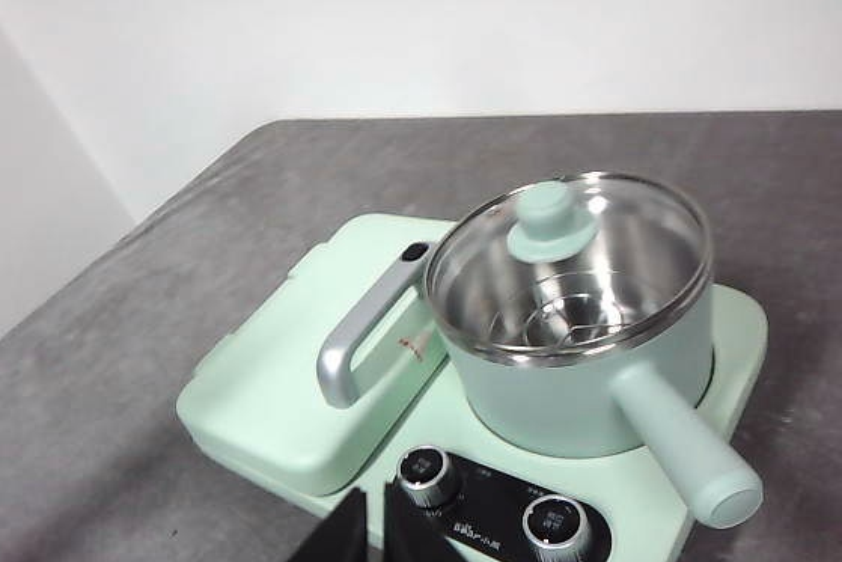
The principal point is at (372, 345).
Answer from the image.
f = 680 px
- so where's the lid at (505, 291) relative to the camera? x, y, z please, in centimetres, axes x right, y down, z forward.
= [8.3, -3.4, 42.4]
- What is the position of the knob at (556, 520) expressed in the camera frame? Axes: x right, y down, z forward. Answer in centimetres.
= [9.5, 9.1, 35.2]
